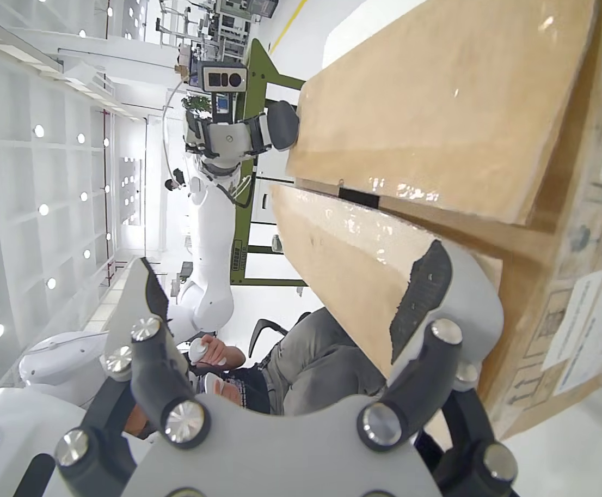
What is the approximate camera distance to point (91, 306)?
17.552 ft

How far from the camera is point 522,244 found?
0.103 metres

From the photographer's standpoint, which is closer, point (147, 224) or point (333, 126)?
point (333, 126)

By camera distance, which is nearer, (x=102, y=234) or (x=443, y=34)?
(x=443, y=34)

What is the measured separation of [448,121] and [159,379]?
15.8 centimetres

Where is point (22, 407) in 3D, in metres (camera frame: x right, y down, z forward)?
(-0.323, 0.186, 0.263)

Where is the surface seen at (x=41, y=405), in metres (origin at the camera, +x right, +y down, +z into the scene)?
(-0.312, 0.190, 0.278)

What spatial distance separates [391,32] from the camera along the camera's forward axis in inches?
6.56

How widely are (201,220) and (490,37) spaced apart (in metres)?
0.457

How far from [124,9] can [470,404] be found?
7353 millimetres

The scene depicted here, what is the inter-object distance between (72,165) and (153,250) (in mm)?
2344

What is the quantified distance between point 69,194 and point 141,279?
260.56 inches

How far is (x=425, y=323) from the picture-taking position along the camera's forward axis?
0.075 m

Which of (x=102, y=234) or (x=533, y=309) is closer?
(x=533, y=309)

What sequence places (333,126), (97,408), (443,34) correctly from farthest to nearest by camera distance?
(333,126) → (443,34) → (97,408)

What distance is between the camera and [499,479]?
5.6 cm

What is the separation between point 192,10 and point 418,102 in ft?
19.892

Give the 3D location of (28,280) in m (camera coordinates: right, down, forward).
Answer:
(-4.482, 0.533, 3.862)

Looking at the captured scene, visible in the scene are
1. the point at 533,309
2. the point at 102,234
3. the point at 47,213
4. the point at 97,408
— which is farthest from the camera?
the point at 102,234

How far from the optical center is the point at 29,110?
375.1 centimetres

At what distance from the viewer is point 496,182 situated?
0.102 m

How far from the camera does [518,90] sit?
94 mm

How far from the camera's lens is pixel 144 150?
18.721ft
